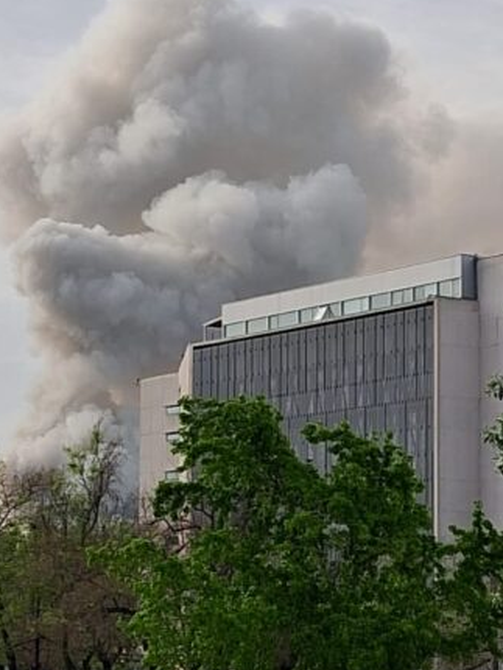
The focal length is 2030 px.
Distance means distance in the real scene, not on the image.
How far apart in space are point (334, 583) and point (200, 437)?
4.46m

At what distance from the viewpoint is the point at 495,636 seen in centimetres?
4478

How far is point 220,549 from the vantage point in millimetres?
42495

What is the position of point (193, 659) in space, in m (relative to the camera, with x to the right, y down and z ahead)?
(-1.20, 6.76, 42.11)

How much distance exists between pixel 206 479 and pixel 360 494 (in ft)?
11.5

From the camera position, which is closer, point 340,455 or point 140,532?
point 340,455

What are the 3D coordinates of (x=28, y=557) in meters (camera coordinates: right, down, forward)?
(-8.47, 8.44, 77.23)

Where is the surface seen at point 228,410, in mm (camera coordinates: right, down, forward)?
(-507, 1640, 44070)

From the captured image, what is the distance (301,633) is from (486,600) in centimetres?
430

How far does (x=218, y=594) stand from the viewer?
42.1 meters

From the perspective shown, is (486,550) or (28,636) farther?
(28,636)

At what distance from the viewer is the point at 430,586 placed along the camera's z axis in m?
44.4

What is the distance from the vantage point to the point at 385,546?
4279 centimetres

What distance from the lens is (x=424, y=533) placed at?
147 feet

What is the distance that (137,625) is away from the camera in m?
42.9

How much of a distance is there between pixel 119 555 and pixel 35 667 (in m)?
36.9

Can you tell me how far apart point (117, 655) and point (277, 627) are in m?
38.1

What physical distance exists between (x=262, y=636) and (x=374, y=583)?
278 centimetres

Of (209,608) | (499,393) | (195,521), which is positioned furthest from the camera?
(195,521)

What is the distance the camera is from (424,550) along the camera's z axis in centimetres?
4357

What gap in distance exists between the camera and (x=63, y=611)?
245 ft

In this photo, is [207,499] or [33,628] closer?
[207,499]

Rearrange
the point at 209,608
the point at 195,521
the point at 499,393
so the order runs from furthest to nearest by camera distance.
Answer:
1. the point at 195,521
2. the point at 209,608
3. the point at 499,393
